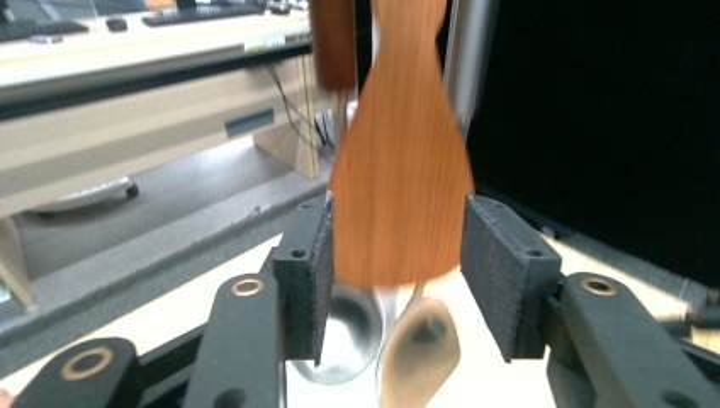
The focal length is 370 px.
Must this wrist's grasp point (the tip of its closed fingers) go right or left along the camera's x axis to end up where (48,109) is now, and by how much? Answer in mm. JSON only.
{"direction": "left", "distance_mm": 677}

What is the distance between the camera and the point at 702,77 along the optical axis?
77.5 cm

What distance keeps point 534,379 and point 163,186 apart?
1.806m

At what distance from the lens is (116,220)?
1.547 meters

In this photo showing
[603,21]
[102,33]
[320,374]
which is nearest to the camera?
[320,374]

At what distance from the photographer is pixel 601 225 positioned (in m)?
1.105

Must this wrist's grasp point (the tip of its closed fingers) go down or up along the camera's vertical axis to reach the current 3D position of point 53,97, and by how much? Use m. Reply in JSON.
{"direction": "up", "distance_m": 0.234}

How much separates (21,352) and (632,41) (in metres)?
1.808

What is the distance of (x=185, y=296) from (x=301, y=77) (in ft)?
3.998

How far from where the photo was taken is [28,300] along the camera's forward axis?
1.181 m

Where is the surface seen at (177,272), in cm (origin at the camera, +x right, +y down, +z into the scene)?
(-65.7, 24.6, 131.8)

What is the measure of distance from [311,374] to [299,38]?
1335mm

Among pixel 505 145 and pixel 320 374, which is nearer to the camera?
pixel 320 374

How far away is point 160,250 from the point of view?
1.391 metres

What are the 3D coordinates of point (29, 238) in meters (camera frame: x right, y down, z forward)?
(-1.324, 0.138, 1.463)

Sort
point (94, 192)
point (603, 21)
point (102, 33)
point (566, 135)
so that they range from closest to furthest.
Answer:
point (603, 21) < point (566, 135) < point (102, 33) < point (94, 192)

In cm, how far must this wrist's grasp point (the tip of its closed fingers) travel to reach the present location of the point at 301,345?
4.8

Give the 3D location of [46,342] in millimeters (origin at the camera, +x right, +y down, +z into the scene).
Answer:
(-947, 417, 1104)

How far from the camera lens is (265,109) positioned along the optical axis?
4.842 feet

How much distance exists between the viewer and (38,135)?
1.046 meters

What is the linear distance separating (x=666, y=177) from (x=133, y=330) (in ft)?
3.809

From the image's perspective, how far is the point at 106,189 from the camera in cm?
158.2

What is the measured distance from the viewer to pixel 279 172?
6.038 feet

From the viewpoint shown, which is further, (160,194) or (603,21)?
(160,194)

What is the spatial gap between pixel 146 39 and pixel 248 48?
32.3cm

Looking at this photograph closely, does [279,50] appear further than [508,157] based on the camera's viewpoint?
No

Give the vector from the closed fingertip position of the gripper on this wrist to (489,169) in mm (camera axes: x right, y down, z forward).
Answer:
(440, -129, 1168)
